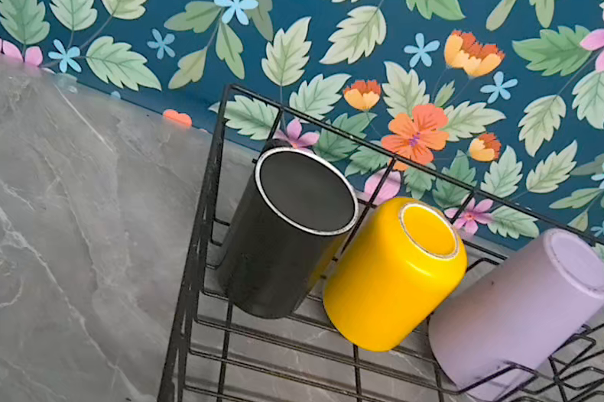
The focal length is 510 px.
Operator: To move the black mug at <299, 207> onto the spot where the lilac tumbler at <503, 322> is, which way and how far in camera left/right, up/down and forward/back? Measure in mm. Count right and up and forward as positive.
Robot: [+158, -80, +45]
Operator: left or right: which way does the yellow mug at <401, 264> go to reach the black mug at <299, 207>?
Robot: left
Operator: Is the black mug at <299, 207> more than 30 mm in width?
Robot: Yes
